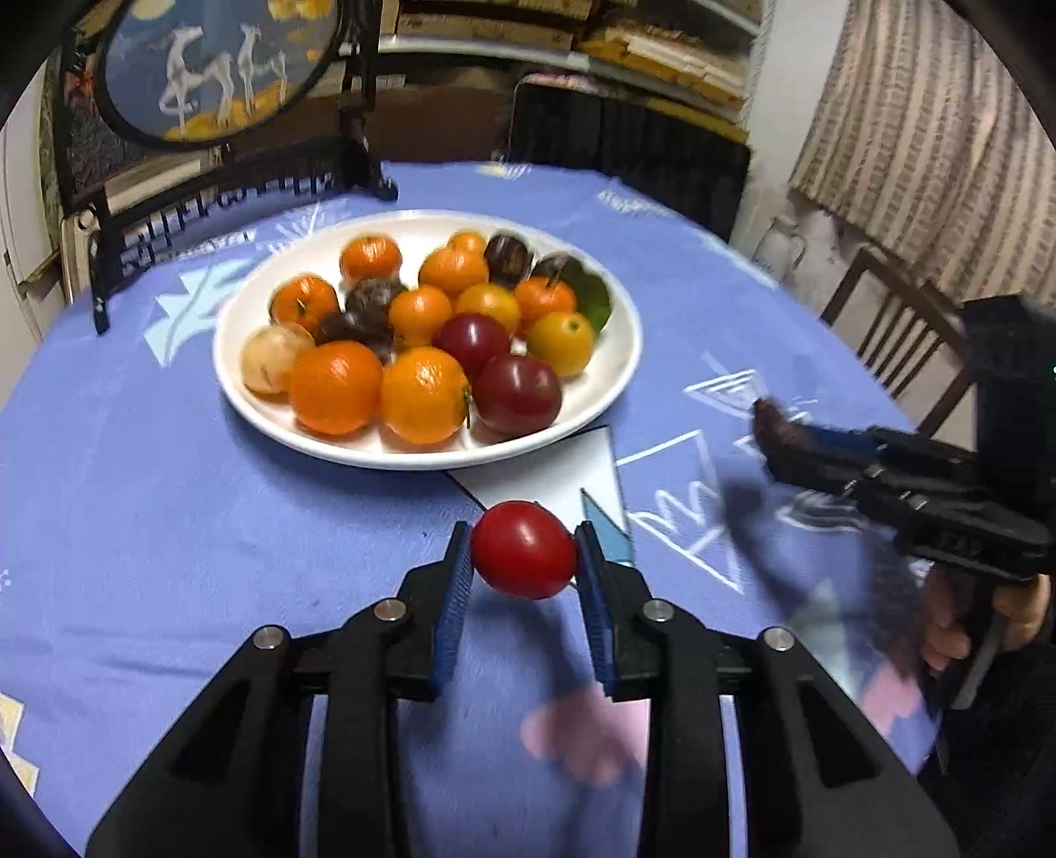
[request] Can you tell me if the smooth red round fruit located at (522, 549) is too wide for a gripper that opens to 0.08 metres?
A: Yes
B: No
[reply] B
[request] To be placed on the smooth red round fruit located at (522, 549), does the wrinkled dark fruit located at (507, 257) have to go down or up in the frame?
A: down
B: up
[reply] A
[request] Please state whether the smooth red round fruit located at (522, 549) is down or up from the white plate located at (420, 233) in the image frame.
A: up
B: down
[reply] B
